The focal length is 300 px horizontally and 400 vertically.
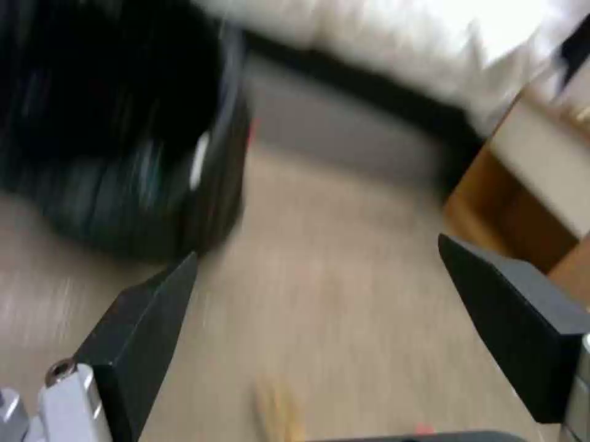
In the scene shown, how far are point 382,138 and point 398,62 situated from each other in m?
0.210

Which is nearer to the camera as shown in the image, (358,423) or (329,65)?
(358,423)

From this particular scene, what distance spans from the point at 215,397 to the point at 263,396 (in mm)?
71

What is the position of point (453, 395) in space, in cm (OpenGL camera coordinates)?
(32.6, -27.2, -61.4)

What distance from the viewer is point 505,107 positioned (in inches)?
39.91

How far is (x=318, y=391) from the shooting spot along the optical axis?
0.492 meters

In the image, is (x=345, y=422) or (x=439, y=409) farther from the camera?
(x=439, y=409)

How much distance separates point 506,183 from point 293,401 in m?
1.086

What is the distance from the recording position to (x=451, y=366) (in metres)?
0.656

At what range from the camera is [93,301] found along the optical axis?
42.0 centimetres

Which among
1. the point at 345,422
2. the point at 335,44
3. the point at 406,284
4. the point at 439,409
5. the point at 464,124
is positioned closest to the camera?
the point at 345,422

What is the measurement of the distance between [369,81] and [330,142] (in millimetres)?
184

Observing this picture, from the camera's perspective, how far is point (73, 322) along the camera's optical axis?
396 millimetres

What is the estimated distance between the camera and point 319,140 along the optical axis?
935 millimetres

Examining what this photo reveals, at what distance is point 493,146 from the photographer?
106.3 cm

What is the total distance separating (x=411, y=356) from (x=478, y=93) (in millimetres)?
727

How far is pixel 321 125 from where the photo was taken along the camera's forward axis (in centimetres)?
99.8

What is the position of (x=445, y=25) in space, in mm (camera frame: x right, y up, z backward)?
(425, 407, -842)

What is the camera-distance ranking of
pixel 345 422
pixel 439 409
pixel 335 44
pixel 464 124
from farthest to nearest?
1. pixel 464 124
2. pixel 335 44
3. pixel 439 409
4. pixel 345 422

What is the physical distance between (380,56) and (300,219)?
0.471m

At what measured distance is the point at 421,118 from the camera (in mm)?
1035

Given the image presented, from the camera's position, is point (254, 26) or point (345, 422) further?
point (254, 26)

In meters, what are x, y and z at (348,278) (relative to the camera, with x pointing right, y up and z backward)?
(0.119, -0.099, -0.666)
